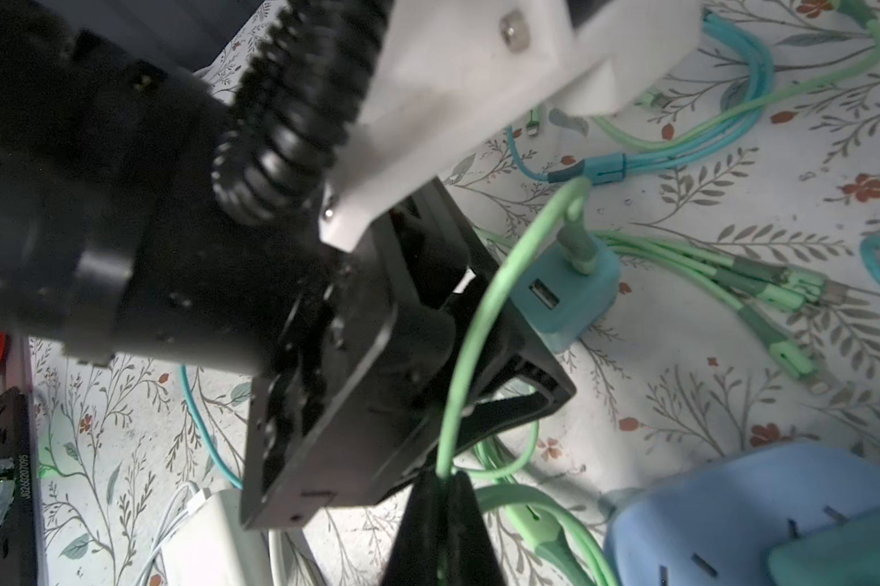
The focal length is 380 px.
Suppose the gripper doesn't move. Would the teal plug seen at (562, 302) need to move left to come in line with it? yes
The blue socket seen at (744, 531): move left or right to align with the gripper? left
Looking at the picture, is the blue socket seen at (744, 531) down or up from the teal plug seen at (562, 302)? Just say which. down
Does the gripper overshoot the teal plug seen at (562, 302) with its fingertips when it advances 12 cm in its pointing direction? yes
